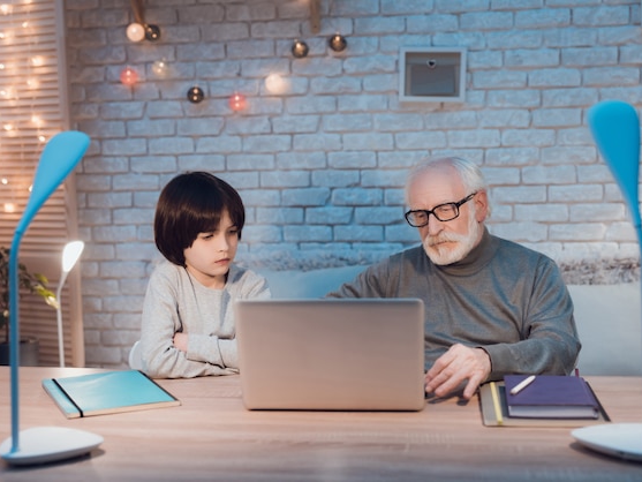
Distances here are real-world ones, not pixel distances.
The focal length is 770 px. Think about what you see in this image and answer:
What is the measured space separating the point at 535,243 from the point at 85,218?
1.91m

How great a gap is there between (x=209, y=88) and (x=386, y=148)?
784 mm

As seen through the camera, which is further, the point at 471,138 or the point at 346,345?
the point at 471,138

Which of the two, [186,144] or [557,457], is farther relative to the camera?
[186,144]

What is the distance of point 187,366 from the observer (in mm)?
1727

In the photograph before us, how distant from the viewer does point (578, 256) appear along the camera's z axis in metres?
3.02

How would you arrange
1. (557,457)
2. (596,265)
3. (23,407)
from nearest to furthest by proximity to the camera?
(557,457), (23,407), (596,265)

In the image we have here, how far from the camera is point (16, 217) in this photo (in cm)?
350

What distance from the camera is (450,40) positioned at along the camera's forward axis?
3.02 meters

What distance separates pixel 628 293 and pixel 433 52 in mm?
1169

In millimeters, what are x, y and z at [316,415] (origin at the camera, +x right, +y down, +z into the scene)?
(-8, 319, 1400)

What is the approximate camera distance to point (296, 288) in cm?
290

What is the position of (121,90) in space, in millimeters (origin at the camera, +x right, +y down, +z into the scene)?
(-851, -642, 3261)

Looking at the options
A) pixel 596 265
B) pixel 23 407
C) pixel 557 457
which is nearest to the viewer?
pixel 557 457

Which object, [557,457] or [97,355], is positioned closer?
[557,457]

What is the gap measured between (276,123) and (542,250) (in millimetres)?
1195

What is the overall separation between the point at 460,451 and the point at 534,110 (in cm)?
208

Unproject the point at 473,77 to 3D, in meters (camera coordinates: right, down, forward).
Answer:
(0.60, -0.64, 3.03)

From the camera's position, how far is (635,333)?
271cm

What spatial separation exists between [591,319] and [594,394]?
4.44 feet

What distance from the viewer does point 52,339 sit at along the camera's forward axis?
11.2 feet

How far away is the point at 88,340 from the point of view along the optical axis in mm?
3375

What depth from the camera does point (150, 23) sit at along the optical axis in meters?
3.21
